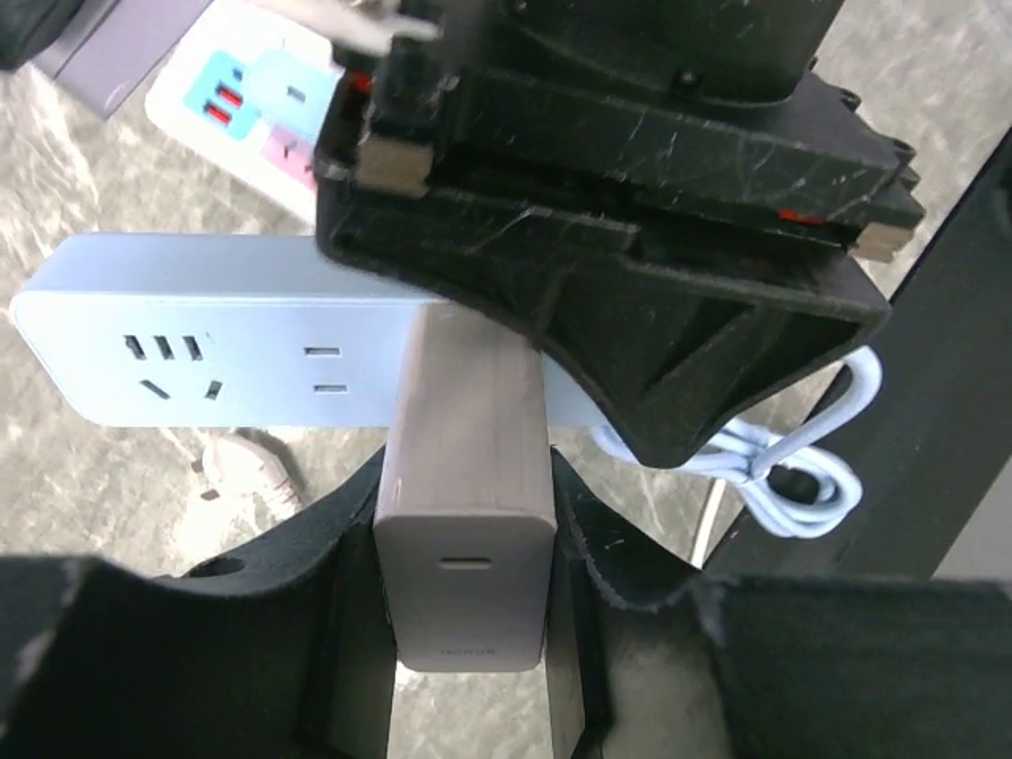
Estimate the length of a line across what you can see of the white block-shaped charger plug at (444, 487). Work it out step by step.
Physical size: about 2.9 cm
Endpoints: (380, 487), (552, 487)
Apparent size = 552 - 380 = 172 px
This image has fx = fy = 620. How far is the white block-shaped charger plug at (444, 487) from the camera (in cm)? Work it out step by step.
Depth = focal length * physical size / apparent size = 620 * 2.9 / 172 = 10.5 cm
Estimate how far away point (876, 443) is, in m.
0.359
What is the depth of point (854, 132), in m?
0.094
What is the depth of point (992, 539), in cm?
36.8
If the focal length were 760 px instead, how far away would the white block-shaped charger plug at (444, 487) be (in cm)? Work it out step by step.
Depth = focal length * physical size / apparent size = 760 * 2.9 / 172 = 12.8 cm
